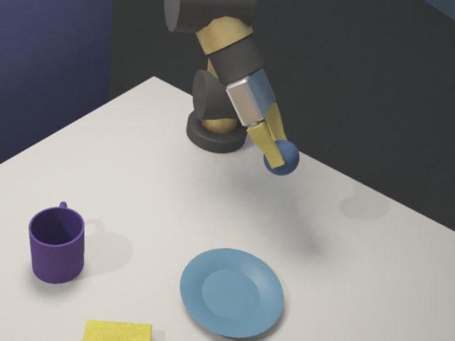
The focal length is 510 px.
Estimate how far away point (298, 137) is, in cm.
240.4
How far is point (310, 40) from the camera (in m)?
3.228
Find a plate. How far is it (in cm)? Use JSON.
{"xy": [232, 293], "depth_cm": 80.0}
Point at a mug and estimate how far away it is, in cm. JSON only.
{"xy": [57, 232], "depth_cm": 78.9}
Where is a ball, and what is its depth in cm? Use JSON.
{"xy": [287, 157], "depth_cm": 77.1}
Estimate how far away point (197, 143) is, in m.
1.057
